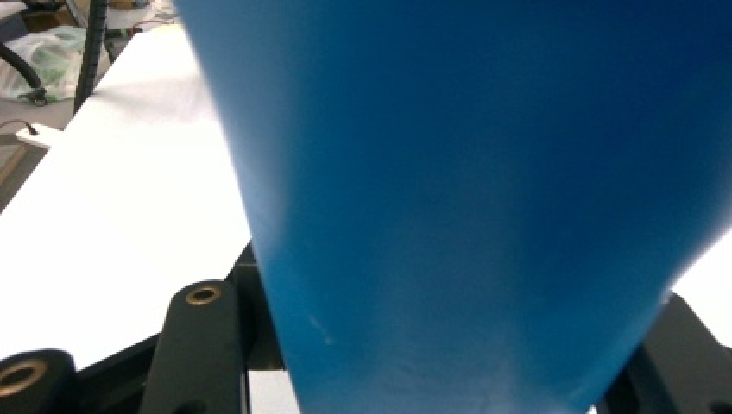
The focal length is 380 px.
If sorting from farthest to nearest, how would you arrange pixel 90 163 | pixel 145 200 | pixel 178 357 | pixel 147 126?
pixel 147 126 > pixel 90 163 > pixel 145 200 > pixel 178 357

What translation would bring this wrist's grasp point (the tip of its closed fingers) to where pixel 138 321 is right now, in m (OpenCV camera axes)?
(-0.110, 0.045, 0.054)

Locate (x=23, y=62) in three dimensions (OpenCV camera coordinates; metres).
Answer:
(-1.376, -0.577, 1.504)

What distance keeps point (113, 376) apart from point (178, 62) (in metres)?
0.379

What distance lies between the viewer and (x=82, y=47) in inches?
66.77

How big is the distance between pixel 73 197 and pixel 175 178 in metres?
0.059

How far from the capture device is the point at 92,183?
0.775ft

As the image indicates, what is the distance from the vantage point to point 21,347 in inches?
6.20

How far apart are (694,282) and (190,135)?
1.048 feet

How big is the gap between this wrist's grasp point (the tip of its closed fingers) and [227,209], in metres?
0.139

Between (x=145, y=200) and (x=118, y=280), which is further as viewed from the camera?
(x=145, y=200)

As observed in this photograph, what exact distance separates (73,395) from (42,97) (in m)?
2.088

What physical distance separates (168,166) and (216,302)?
207 mm

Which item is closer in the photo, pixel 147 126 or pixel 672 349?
pixel 672 349

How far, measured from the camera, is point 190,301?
75 mm

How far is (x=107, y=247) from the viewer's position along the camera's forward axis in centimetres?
19.8

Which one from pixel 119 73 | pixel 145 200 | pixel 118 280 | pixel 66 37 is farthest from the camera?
pixel 66 37

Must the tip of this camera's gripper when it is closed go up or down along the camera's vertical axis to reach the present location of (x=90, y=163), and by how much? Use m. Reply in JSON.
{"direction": "up", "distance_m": 0.036}

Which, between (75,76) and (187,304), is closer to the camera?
(187,304)

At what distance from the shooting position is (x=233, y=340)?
0.065 m

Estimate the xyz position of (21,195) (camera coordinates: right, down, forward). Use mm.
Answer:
(-210, -6, 228)

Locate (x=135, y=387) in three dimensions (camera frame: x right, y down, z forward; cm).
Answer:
(-4.3, 3.4, 6.9)

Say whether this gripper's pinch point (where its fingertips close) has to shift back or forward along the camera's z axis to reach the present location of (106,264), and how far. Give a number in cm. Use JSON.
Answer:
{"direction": "forward", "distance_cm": 7.7}

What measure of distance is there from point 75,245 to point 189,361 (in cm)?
18.8

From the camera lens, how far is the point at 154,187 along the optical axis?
23.4 centimetres

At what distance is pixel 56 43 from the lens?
66.80 inches

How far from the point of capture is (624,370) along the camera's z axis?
0.065 m
